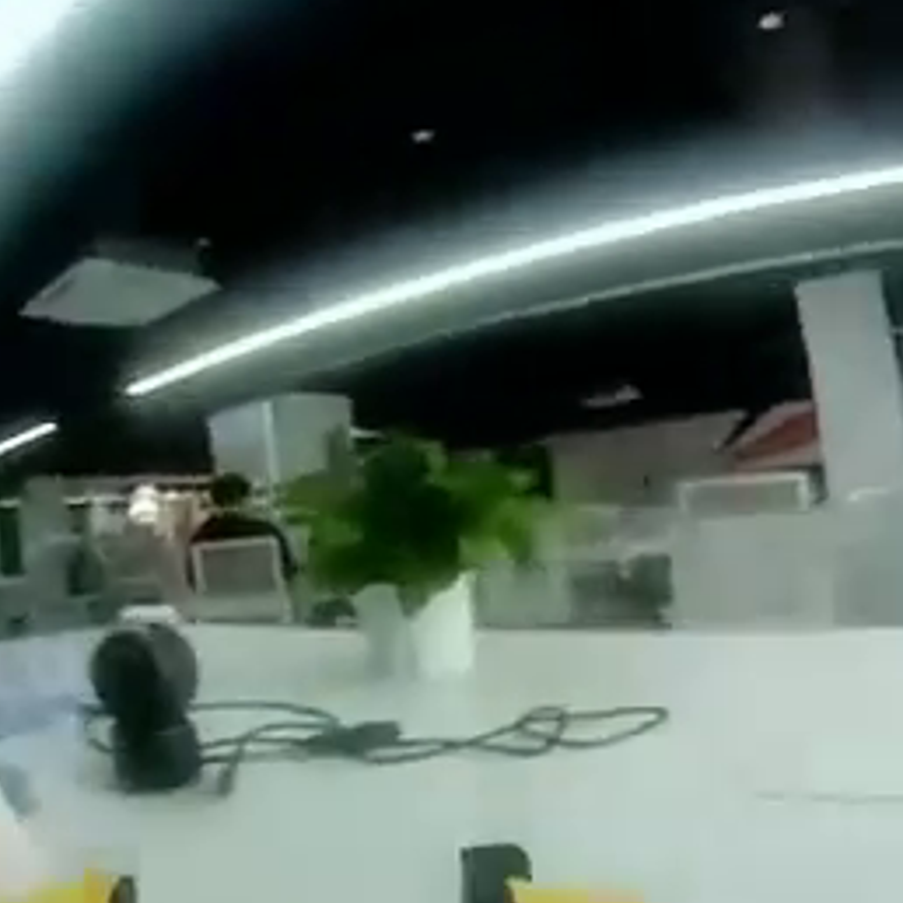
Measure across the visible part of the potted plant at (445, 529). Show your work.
Physical span: about 26.6 cm
Edges: (355, 596), (524, 472)
Span in the image = sqrt((524 - 355)^2 + (596 - 472)^2) = 210 px
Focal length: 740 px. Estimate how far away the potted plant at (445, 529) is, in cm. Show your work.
Depth = focal length * physical span / span in the image = 740 * 26.6 / 210 = 93.7 cm
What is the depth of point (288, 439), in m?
5.030
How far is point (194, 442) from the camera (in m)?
5.515
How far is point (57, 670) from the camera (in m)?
0.832
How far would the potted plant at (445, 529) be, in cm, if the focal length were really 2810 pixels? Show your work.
Depth = focal length * physical span / span in the image = 2810 * 26.6 / 210 = 355.9 cm
